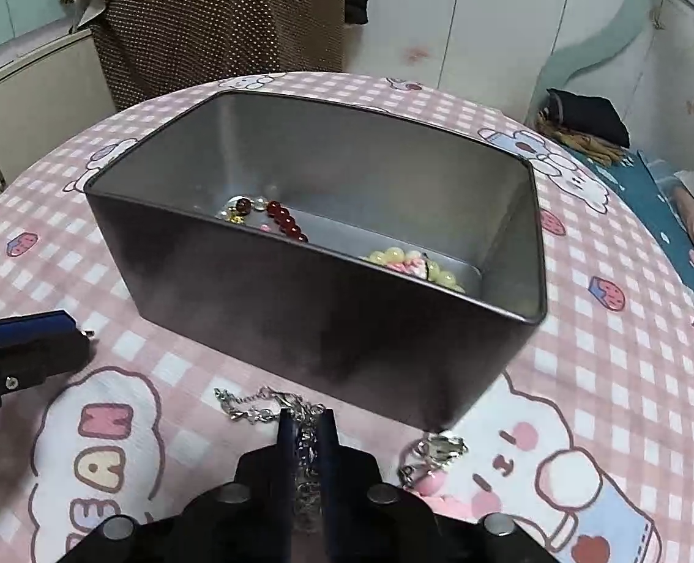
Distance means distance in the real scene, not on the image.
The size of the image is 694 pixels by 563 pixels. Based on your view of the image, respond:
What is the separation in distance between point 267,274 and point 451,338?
0.164 feet

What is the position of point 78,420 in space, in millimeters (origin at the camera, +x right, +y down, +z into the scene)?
(-103, 52, 111)

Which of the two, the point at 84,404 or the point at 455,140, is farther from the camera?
the point at 455,140

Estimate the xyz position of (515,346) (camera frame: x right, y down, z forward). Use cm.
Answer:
(4.2, 1.5, 8.6)

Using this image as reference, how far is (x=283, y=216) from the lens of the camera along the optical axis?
0.630ft

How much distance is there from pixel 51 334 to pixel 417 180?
166mm

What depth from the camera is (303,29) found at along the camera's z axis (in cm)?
75.5

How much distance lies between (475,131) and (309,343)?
293 mm

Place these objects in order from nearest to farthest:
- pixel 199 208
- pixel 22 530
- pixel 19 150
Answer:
1. pixel 22 530
2. pixel 199 208
3. pixel 19 150

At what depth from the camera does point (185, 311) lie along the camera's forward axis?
12.9 centimetres

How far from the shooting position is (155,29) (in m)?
0.643

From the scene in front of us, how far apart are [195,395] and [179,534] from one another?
0.077 meters

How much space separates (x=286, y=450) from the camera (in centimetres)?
9.3

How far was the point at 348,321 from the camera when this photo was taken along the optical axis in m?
0.100

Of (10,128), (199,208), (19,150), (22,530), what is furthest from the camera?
(19,150)

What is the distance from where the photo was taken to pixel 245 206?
0.639 ft

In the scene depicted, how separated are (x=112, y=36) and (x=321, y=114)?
917 mm

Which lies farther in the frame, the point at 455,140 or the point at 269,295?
the point at 455,140

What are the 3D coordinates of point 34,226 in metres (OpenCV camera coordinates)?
(-0.203, -0.044, 0.187)

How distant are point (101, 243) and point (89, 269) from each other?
20 mm

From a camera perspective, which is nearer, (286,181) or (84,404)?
(84,404)

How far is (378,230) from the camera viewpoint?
0.639 feet

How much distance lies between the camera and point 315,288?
0.314ft
